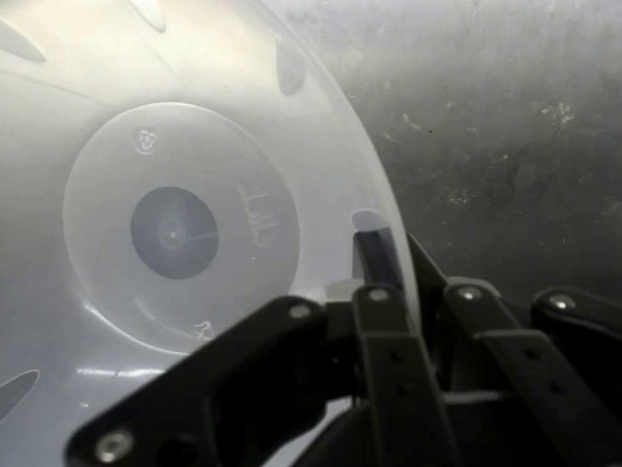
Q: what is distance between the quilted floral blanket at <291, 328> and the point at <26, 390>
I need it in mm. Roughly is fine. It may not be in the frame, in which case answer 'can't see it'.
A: can't see it
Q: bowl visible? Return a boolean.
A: True
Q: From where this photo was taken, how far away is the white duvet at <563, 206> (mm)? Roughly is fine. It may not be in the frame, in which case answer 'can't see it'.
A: can't see it
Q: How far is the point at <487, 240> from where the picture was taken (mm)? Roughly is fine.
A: I'd say 245 mm.
